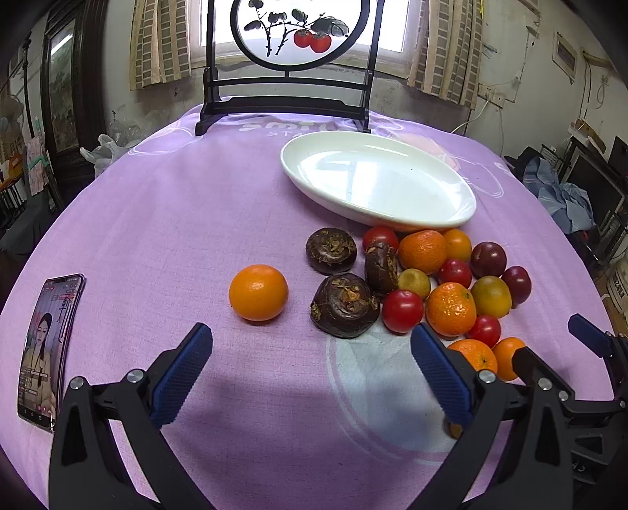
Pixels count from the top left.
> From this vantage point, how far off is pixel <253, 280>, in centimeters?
14.6
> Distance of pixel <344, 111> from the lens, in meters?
0.447
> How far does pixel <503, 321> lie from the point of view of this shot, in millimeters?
170
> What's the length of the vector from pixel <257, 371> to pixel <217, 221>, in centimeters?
15.2
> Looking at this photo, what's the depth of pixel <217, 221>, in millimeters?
226
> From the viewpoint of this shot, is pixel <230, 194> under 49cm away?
yes
